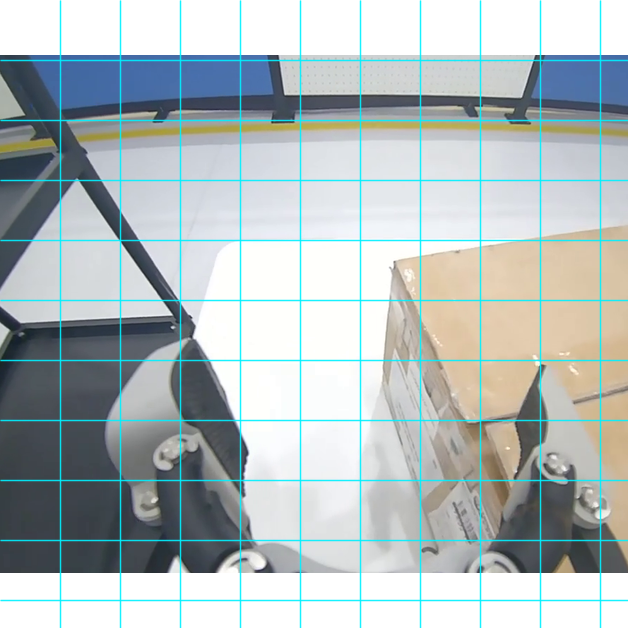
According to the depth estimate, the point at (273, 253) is 475 mm from the camera.
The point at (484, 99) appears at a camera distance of 2031 mm.
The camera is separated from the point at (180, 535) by 69 mm.
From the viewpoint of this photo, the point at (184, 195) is 1761 mm away.
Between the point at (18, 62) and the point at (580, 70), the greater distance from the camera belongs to the point at (580, 70).
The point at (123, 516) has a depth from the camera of 512 mm.
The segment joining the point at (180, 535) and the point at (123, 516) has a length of 577 mm.
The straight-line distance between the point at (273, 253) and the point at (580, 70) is 2508 mm.
